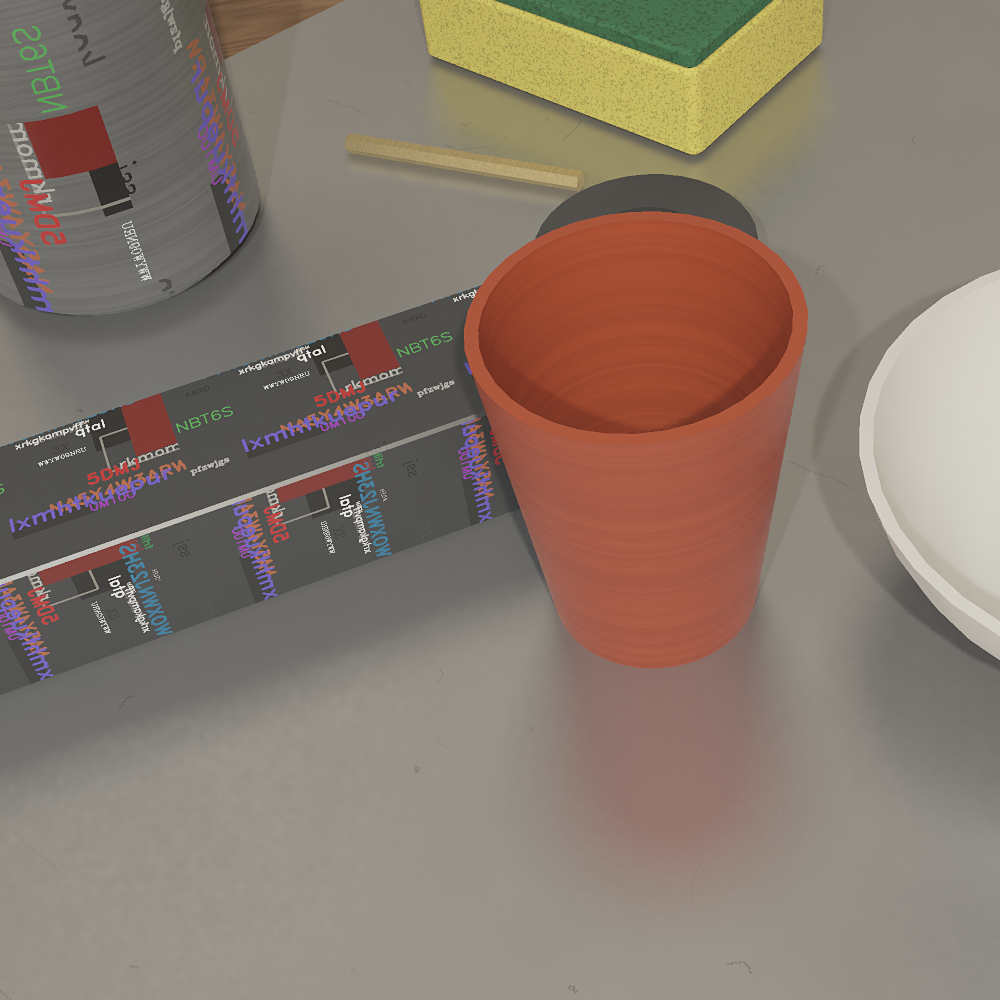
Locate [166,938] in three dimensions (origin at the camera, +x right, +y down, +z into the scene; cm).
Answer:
(-7.1, 9.4, 36.3)

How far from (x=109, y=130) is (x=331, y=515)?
12.9 centimetres

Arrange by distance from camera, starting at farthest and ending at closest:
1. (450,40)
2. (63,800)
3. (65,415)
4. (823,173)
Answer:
(450,40)
(823,173)
(65,415)
(63,800)

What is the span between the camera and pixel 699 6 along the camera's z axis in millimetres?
508

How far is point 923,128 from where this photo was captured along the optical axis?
1.700 ft

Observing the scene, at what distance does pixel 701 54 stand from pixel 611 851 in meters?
0.25

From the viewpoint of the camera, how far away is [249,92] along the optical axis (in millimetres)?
574

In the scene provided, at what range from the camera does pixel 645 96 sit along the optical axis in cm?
51.6

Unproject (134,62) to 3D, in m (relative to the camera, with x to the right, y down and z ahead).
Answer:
(-0.096, -0.115, 0.447)

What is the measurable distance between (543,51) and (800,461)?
177mm

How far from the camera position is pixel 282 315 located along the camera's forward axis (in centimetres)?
49.5

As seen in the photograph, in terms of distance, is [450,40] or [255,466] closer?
[255,466]

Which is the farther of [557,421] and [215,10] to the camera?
[215,10]

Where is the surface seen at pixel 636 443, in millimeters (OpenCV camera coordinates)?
(26, -11, 324)

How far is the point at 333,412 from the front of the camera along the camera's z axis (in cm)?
41.1

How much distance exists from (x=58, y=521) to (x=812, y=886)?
0.19 meters

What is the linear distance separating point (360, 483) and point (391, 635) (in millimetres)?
38

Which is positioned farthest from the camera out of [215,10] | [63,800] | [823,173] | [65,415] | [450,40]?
[215,10]

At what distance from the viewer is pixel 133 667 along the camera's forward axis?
0.41 metres

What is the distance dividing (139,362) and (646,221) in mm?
182

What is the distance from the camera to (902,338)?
0.40 m

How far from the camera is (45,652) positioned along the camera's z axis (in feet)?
1.34

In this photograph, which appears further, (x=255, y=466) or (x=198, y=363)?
(x=198, y=363)
